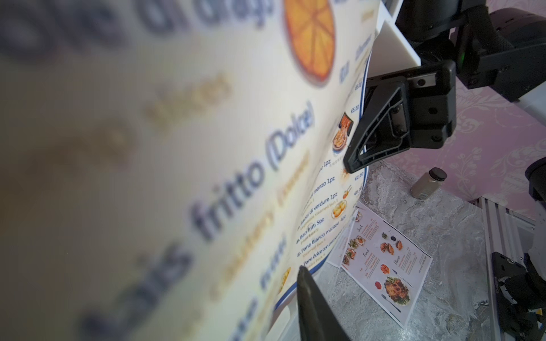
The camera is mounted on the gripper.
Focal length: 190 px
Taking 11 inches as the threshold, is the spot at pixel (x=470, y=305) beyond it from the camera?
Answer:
Yes
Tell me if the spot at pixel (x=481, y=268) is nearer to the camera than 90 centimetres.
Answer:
Yes
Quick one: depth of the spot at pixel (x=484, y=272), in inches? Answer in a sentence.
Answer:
Measured from the camera, the spot at pixel (x=484, y=272) is 20.0 inches away.
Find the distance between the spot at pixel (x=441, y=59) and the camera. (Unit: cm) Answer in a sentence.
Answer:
The spot at pixel (x=441, y=59) sits 20.7 centimetres from the camera.
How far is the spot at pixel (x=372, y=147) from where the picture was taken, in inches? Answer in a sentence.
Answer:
Seen from the camera, the spot at pixel (x=372, y=147) lies at a depth of 7.7 inches.
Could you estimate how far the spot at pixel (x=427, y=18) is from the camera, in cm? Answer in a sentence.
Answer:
The camera sees the spot at pixel (x=427, y=18) at a depth of 19.2 centimetres.
